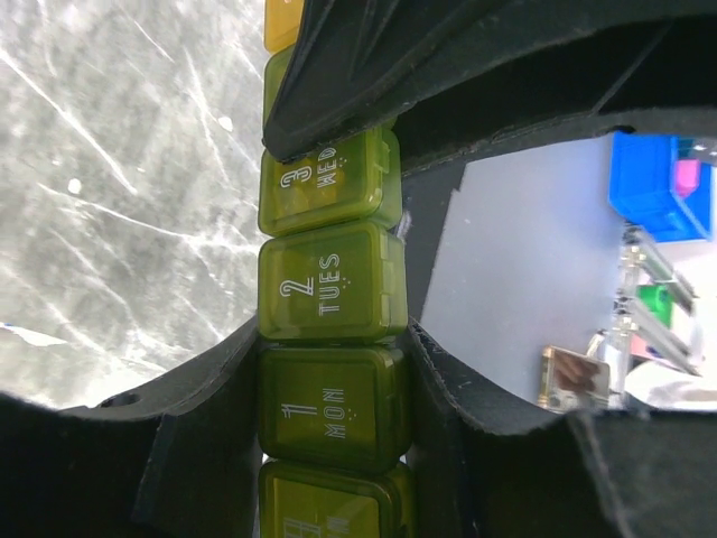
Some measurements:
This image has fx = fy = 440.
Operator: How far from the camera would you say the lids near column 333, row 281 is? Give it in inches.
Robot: 4.2 inches.
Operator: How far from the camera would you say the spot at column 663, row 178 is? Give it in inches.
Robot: 23.3 inches.
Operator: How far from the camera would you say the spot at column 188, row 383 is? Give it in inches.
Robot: 3.4 inches.
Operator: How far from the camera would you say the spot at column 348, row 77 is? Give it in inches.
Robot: 3.9 inches.
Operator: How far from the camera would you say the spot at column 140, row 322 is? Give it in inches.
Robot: 10.6 inches.
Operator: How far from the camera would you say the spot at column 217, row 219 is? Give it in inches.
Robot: 11.9 inches.
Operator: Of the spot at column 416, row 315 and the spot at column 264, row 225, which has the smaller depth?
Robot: The spot at column 264, row 225.
